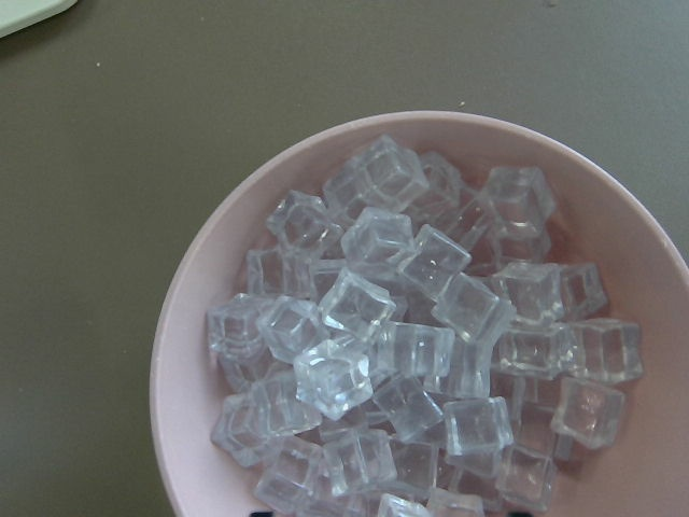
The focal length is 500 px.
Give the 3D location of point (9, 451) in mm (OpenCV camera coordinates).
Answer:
(-194, 112, 285)

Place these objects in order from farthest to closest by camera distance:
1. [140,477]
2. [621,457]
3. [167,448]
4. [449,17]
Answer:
1. [449,17]
2. [140,477]
3. [621,457]
4. [167,448]

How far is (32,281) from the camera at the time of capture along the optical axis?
0.30 metres

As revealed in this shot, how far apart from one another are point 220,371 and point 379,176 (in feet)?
0.37

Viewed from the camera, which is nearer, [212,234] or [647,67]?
[212,234]

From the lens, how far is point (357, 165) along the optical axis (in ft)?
0.68

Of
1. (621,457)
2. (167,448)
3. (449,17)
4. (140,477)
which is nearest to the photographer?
(167,448)

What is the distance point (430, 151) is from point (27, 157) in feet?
0.83

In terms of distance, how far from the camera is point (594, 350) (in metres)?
0.21

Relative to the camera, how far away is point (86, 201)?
0.30 m

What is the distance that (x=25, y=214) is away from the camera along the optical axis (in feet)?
1.00

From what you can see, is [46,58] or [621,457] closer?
[621,457]

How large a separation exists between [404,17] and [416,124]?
0.14 meters

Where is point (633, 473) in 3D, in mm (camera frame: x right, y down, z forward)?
(117, 88, 202)

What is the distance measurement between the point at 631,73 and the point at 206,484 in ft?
1.00

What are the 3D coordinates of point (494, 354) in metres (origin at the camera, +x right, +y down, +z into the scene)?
(0.064, 0.042, 0.214)

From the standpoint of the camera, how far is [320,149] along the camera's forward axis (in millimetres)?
197

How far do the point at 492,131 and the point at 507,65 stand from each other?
0.13m

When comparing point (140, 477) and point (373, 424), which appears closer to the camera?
point (373, 424)

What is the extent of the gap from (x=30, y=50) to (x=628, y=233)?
0.36 metres

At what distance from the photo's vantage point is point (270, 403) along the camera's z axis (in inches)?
8.36

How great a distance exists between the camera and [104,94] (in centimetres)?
31.0

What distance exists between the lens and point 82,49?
1.036 ft
